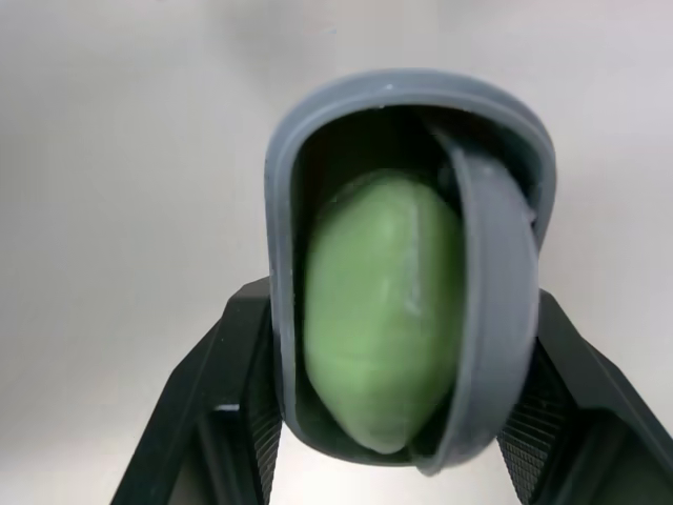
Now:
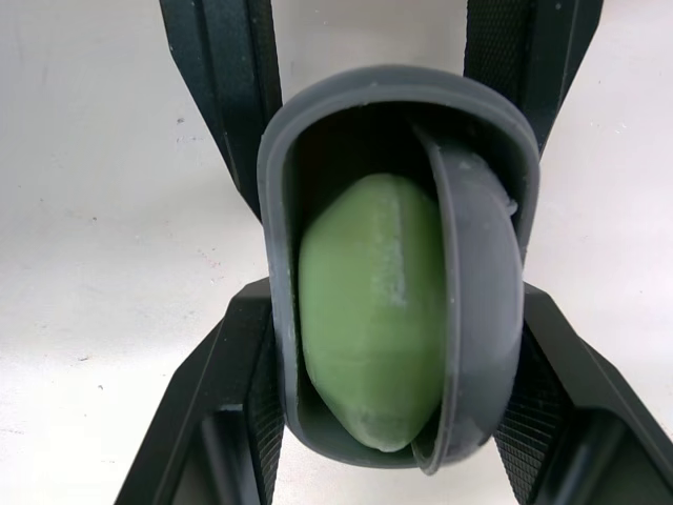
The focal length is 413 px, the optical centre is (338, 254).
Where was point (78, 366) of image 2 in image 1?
hidden
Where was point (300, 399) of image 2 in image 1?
on the gripper
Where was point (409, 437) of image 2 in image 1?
on the gripper
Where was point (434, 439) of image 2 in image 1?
on the gripper
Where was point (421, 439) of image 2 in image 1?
on the gripper
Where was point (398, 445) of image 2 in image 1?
on the gripper
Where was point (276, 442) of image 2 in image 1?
on the gripper
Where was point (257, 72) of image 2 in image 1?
moved
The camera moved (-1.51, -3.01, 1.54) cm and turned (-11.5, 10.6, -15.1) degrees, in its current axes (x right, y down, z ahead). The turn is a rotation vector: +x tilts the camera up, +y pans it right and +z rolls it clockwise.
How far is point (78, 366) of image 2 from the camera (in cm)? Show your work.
Same point in image 1: hidden, so can't triangulate
Estimated depth ≈ 14.3 cm
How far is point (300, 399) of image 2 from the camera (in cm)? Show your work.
Same point in image 1: it moves with the camera, so can't triangulate
Estimated depth ≈ 6.9 cm
